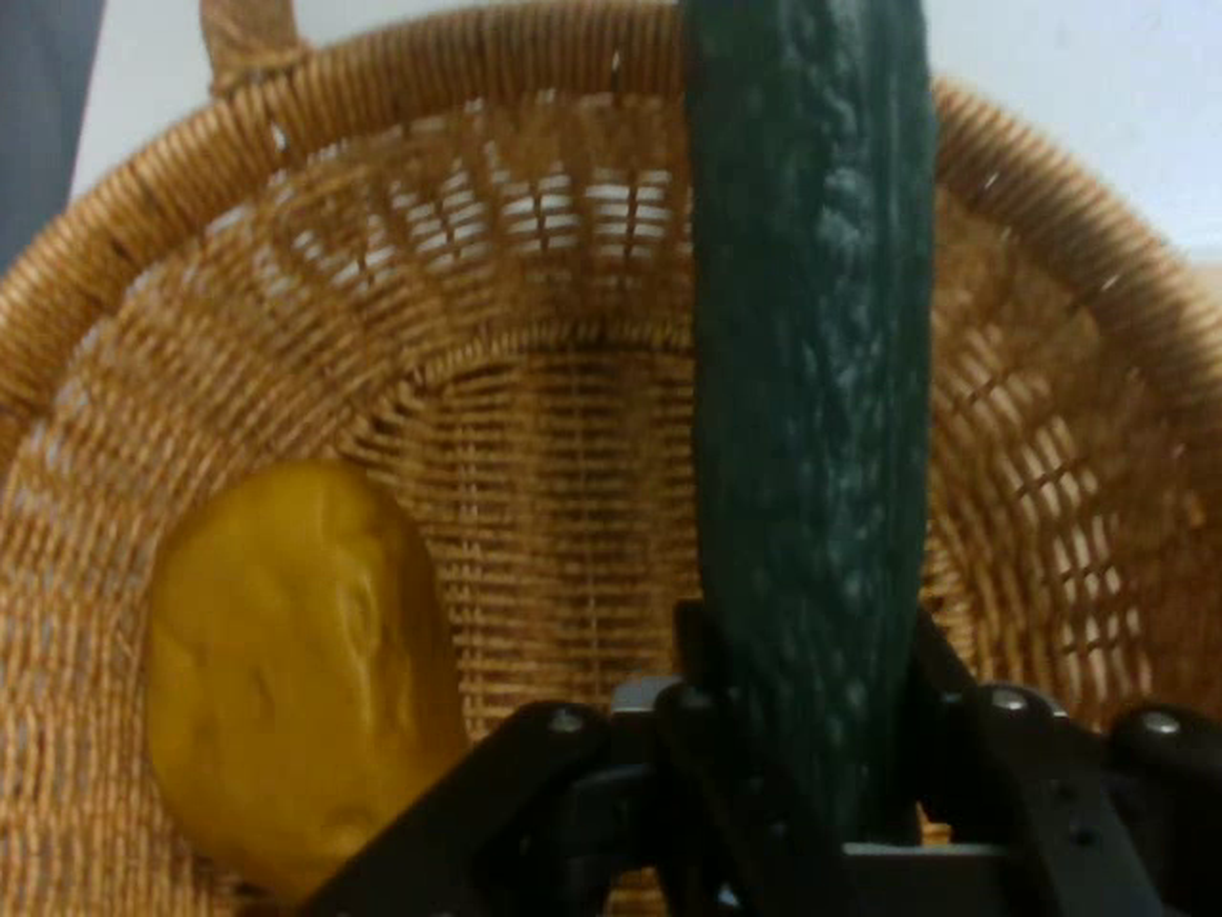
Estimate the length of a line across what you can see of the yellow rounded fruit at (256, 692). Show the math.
Real span ≈ 6.1 cm
Endpoints: (144, 721), (449, 643)
Span in pixels = √((449 - 144)² + (721 - 643)²) = 315 px
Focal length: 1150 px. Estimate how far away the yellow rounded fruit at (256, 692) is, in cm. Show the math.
Distance from the camera = focal length × real span / span in pixels = 1150 × 6.1 / 315 = 22.3 cm
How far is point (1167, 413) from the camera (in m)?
0.199
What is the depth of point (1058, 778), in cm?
11.1
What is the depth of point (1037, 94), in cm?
29.1
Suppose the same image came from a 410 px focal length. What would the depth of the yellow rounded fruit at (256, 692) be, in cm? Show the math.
Distance from the camera = focal length × real span / span in pixels = 410 × 6.1 / 315 = 7.9 cm
